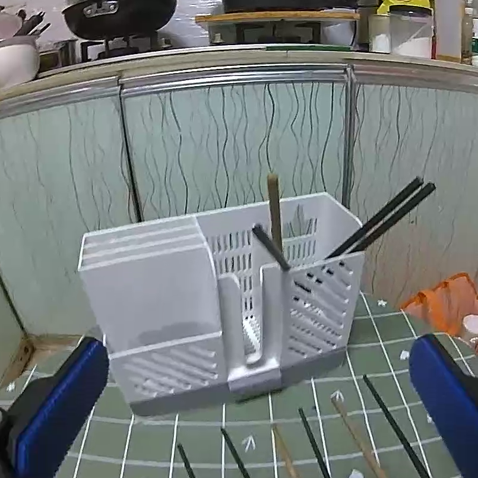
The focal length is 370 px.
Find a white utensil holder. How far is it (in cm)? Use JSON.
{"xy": [202, 321], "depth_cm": 30.4}
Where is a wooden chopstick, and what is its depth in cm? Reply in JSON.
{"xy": [363, 447], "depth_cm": 30.1}
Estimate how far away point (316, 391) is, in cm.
37.0
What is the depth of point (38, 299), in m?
0.87
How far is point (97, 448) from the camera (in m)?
0.30
